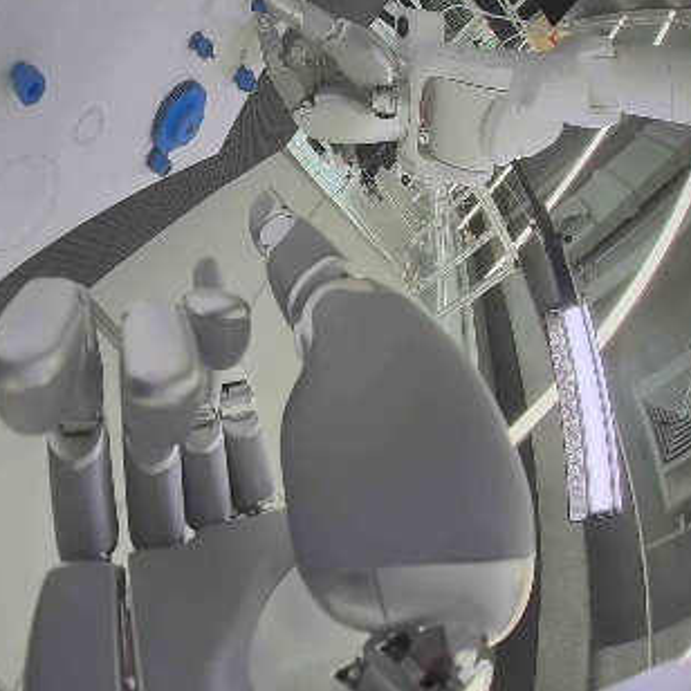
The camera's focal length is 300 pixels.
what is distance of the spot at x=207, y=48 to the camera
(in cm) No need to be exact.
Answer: Roughly 17 centimeters from the viewpoint.
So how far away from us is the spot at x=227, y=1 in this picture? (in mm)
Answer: That's 159 millimeters.
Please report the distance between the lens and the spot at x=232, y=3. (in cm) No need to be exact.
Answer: The camera is 16 centimeters from the spot at x=232, y=3.
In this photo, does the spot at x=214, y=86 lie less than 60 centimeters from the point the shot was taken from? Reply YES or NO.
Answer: YES.
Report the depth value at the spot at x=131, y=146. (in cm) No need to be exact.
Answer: Somewhere near 19 centimeters.
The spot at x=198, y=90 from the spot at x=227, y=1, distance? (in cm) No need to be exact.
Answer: approx 7 centimeters
